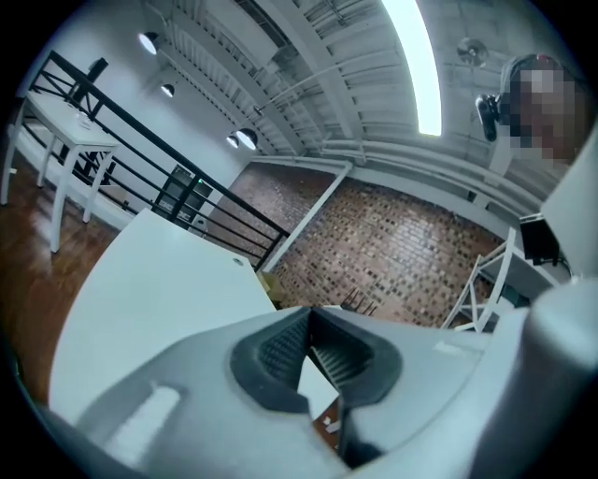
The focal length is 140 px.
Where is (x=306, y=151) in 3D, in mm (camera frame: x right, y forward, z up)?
(66, 2993, 2016)

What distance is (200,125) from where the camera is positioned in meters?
2.924

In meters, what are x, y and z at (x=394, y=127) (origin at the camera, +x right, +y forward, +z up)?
(1.126, 1.287, 1.349)

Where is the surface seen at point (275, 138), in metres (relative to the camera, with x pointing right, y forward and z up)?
(-0.767, 3.363, 2.694)

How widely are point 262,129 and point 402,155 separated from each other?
357.9 centimetres

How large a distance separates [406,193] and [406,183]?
0.153 metres

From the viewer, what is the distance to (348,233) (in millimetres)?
1676

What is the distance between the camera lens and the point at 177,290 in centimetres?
26.6

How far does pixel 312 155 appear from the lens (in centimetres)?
289.9

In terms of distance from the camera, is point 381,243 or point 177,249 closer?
point 177,249

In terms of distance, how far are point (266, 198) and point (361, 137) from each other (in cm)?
217.3

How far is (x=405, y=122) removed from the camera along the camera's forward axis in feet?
3.677

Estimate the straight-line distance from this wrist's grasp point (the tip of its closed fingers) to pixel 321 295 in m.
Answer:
1.547

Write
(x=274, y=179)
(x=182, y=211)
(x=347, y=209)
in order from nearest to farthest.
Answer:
(x=347, y=209) < (x=274, y=179) < (x=182, y=211)

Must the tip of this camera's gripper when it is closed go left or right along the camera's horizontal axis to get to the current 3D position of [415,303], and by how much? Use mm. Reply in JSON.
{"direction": "right", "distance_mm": 995}

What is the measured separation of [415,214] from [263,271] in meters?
1.996

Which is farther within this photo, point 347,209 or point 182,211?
point 182,211

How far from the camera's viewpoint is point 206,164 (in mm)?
3605

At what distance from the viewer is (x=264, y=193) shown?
3.143 m

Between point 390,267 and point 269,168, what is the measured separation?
3698 millimetres

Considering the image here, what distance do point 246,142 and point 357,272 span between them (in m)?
2.774

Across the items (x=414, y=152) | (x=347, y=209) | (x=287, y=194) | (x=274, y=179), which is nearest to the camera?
(x=414, y=152)

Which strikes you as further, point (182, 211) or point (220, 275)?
point (182, 211)

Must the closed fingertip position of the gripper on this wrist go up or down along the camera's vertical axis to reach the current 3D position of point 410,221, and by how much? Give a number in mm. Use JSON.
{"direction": "up", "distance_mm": 227}

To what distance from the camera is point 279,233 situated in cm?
198.3

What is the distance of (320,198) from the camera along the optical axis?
1.964 metres

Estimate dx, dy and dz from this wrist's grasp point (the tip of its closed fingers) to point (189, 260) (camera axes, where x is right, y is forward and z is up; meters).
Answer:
(-0.385, 0.279, -0.024)
